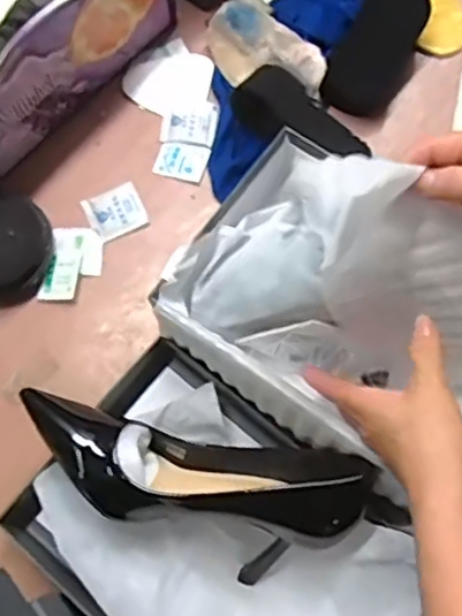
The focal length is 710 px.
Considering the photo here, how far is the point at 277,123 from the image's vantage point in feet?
1.986

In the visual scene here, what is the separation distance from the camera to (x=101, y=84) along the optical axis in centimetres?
65.5

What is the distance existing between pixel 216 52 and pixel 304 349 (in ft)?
0.983

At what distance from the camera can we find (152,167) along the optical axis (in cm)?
65.3

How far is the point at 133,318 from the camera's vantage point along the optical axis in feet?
2.021

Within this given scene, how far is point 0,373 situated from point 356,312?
0.299 m

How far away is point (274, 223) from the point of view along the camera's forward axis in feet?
1.903

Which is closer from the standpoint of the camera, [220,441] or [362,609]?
[362,609]

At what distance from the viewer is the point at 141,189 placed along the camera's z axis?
0.646 m

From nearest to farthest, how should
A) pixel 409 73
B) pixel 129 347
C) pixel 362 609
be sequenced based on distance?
pixel 362 609 → pixel 129 347 → pixel 409 73

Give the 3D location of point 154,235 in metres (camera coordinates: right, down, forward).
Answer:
(-0.067, -0.065, 0.632)

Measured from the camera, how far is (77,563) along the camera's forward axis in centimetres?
52.4

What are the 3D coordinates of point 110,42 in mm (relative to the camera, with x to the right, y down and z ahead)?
(-106, -236, 623)

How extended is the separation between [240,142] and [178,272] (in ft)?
0.558

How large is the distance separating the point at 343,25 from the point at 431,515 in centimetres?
44.9

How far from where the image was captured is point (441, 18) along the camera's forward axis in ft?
2.163

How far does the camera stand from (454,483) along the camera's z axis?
40.8 cm

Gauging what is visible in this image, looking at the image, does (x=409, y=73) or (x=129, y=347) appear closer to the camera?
(x=129, y=347)

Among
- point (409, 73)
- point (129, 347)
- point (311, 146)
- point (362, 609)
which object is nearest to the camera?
point (362, 609)

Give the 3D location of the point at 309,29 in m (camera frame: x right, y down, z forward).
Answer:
(0.073, -0.259, 0.643)

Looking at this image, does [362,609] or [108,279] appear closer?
[362,609]

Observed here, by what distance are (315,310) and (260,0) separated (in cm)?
33.9

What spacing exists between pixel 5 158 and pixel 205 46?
21.6 cm
